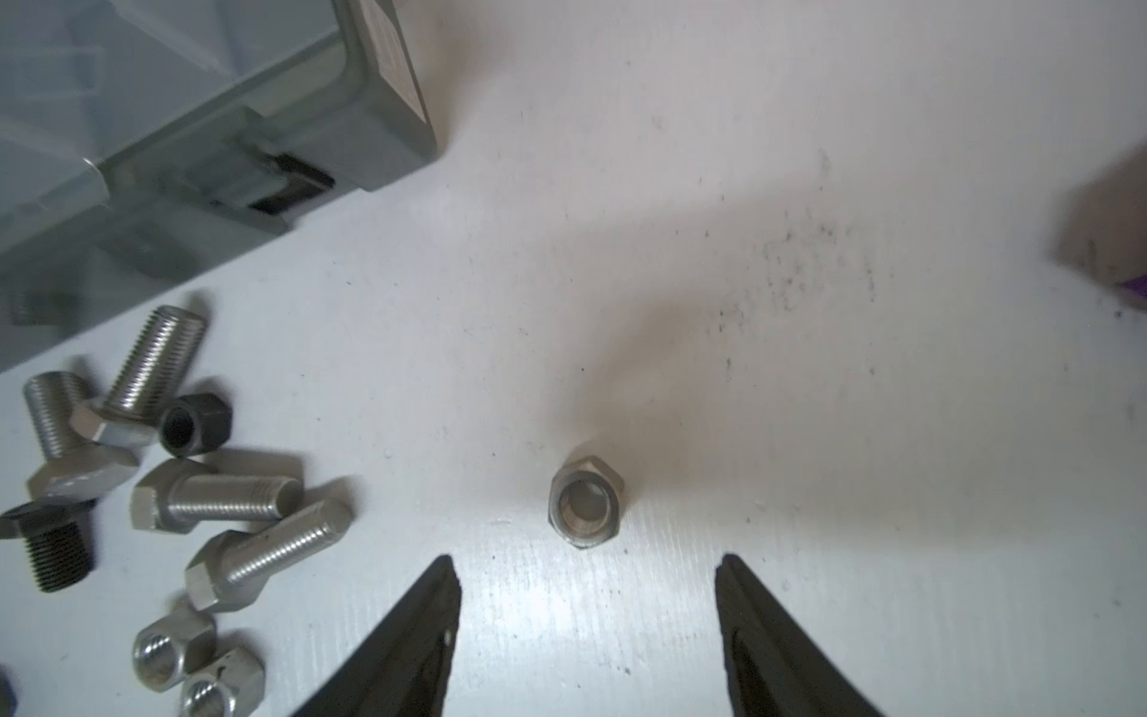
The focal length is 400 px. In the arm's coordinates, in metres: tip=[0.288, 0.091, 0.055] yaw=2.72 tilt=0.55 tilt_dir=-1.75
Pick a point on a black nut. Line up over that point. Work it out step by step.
Black nut: at (197, 419)
Spot straight below the gripper: (594, 537)
Offset right in the picture ~ -0.155 m
Offset up in the picture ~ 0.029 m
Picture right, in the arm's axes = (cos(yaw), sin(yaw)) = (cos(2.72), sin(2.72)) = (-0.912, 0.409)
Picture up, in the arm's axes = (-sin(yaw), cos(yaw)) = (-0.409, -0.912)
Move = offset right * picture right + offset up * picture up = -0.155 * (-0.912, 0.409) + 0.029 * (-0.409, -0.912) = (0.129, -0.090) m
Goal = tip + move = (0.288, 0.091) + (0.129, -0.090) = (0.417, 0.001) m
Length of the move = sqrt(0.129**2 + (-0.090)**2) = 0.157 m
Lined up already (within 0.02 m)? 0.157 >= 0.02, so no
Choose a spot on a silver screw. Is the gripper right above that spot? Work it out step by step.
Silver screw: at (233, 566)
Spot straight below the gripper: (594, 537)
Offset right in the picture ~ -0.128 m
Offset up in the picture ~ -0.017 m
Picture right, in the arm's axes = (cos(yaw), sin(yaw)) = (cos(2.72), sin(2.72)) = (-0.912, 0.409)
Picture up, in the arm's axes = (-sin(yaw), cos(yaw)) = (-0.409, -0.912)
Move = offset right * picture right + offset up * picture up = -0.128 * (-0.912, 0.409) + (-0.017) * (-0.409, -0.912) = (0.124, -0.037) m
Goal = tip + move = (0.288, 0.091) + (0.124, -0.037) = (0.412, 0.054) m
Length of the move = sqrt(0.124**2 + (-0.037)**2) = 0.129 m
Lined up (within 0.02 m)? 0.129 >= 0.02, so no
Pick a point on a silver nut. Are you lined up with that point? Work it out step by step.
Silver nut: at (587, 486)
Spot straight below the gripper: (594, 537)
Offset right in the picture ~ -0.003 m
Offset up in the picture ~ 0.013 m
Picture right, in the arm's axes = (cos(yaw), sin(yaw)) = (cos(2.72), sin(2.72)) = (-0.912, 0.409)
Picture up, in the arm's axes = (-sin(yaw), cos(yaw)) = (-0.409, -0.912)
Move = offset right * picture right + offset up * picture up = -0.003 * (-0.912, 0.409) + 0.013 * (-0.409, -0.912) = (-0.003, -0.013) m
Goal = tip + move = (0.288, 0.091) + (-0.003, -0.013) = (0.285, 0.078) m
Length of the move = sqrt((-0.003)**2 + (-0.013)**2) = 0.013 m
Lined up (within 0.02 m)? 0.013 < 0.02, so yes
